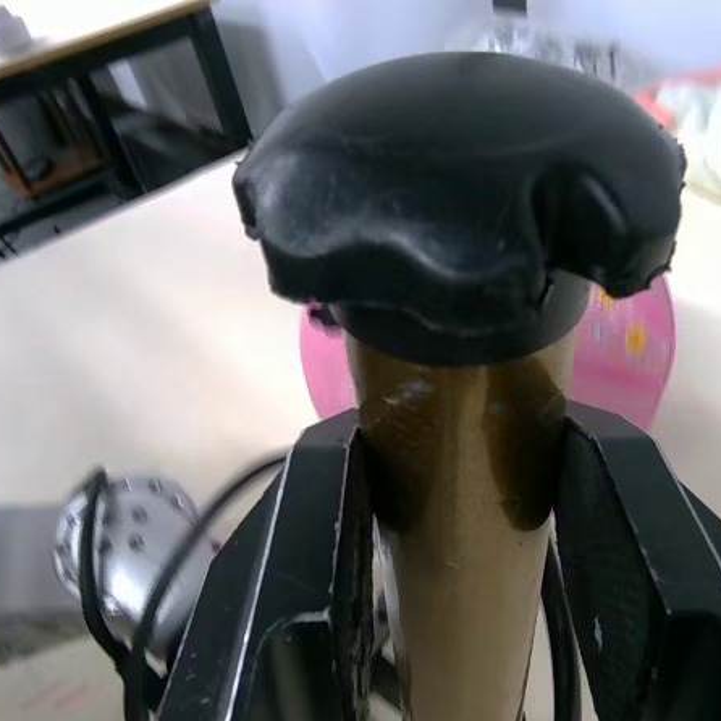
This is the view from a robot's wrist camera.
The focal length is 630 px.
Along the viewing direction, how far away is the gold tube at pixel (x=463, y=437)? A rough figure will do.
The depth is 7 centimeters.
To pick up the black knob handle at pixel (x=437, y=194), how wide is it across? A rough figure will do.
Roughly 4 centimeters.
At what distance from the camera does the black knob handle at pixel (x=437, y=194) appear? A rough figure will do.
Its depth is about 6 centimeters.
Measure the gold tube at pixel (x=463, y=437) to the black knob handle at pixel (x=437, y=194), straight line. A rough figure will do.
About 3 centimeters.
